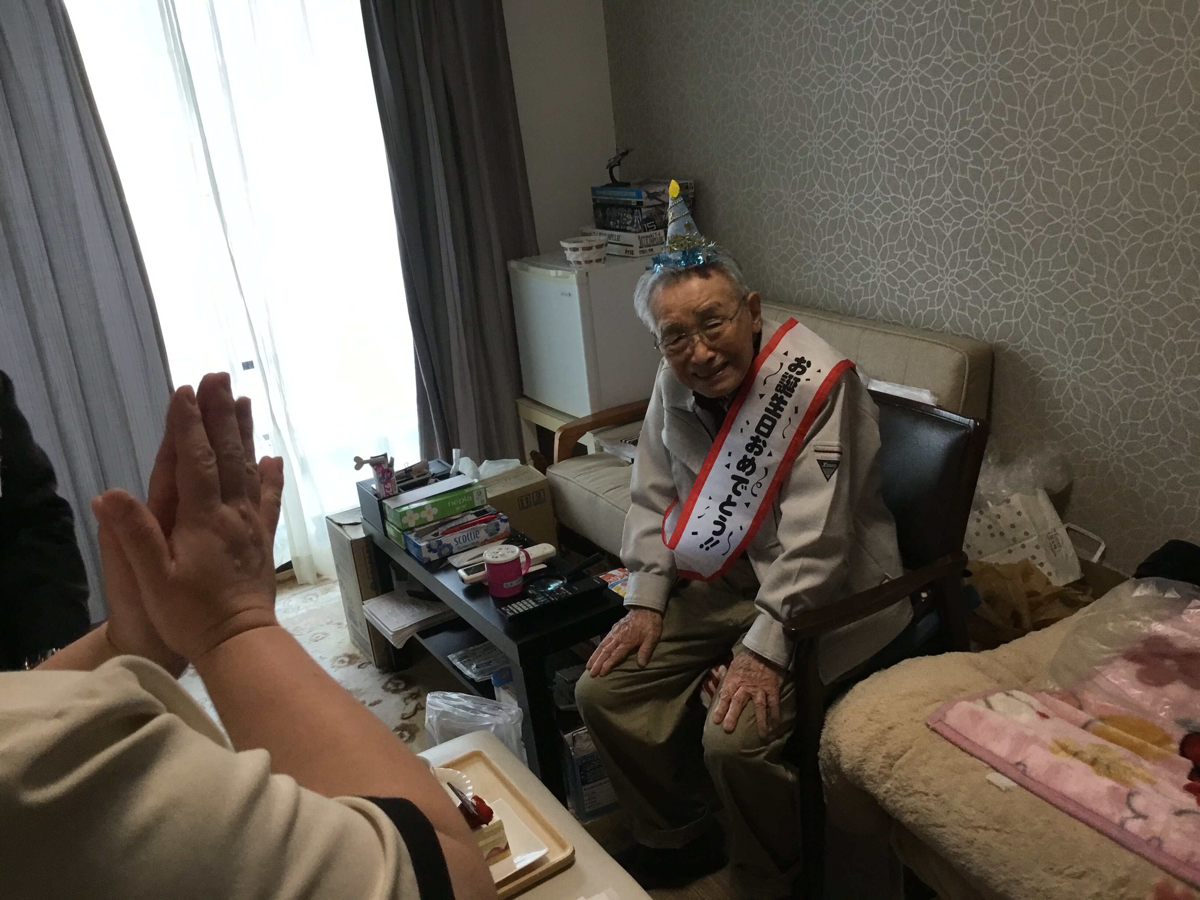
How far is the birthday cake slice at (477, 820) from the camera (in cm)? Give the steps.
Endpoints: (450, 781), (490, 858)
Physical span ≈ 11.1 cm
Span in pixels = sqrt((490 - 450)^2 + (858 - 781)^2) = 87 px
Focal length ≈ 1070 px
Depth = focal length * physical span / span in pixels = 1070 * 11.1 / 87 = 136.5 cm
